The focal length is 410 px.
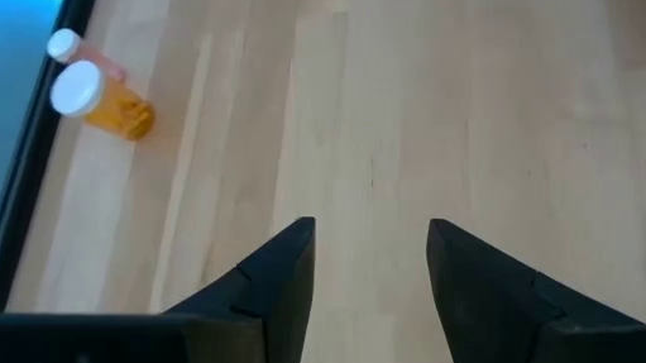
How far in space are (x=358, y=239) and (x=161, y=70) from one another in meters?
0.248

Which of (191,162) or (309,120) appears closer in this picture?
(309,120)

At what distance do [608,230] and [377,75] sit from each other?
0.185 m

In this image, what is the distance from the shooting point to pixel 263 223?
308 mm

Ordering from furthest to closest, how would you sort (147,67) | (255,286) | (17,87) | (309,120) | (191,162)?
(17,87), (147,67), (191,162), (309,120), (255,286)

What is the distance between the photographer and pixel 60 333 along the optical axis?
1.40 inches

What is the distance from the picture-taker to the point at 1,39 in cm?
46.5

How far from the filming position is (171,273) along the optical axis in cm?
32.1

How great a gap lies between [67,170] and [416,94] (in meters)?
0.322

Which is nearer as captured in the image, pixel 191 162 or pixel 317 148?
pixel 317 148

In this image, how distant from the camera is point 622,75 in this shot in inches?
10.08

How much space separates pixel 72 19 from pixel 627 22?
49.4cm

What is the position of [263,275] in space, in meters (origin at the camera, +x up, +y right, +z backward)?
(-0.016, -0.010, -0.073)

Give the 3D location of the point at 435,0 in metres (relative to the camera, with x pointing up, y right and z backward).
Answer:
(0.142, 0.088, -0.313)

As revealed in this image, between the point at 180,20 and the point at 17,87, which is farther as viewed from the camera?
the point at 17,87

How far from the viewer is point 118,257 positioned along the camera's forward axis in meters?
0.341

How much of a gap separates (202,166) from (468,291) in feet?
0.951

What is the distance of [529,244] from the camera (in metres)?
0.248

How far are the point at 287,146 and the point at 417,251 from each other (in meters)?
0.127

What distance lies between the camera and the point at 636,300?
22.4 cm

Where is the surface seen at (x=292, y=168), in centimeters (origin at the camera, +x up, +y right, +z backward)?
(1.0, -2.3, -31.3)

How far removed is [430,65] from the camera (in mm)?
300

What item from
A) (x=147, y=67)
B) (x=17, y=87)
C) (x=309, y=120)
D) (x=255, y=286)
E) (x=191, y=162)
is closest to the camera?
(x=255, y=286)
